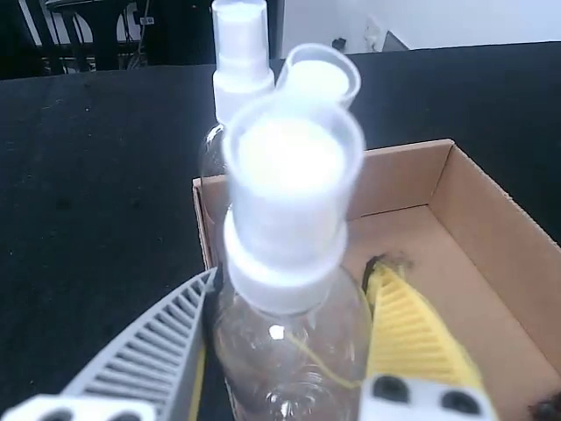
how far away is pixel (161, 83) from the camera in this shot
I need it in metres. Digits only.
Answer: 0.397
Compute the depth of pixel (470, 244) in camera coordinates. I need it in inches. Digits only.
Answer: 9.7
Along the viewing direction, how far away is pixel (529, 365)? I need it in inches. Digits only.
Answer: 8.0
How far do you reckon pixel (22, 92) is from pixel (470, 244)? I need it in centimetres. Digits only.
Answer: 40.2
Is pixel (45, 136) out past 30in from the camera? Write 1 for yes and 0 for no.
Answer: 0
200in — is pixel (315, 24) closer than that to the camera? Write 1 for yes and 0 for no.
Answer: 1
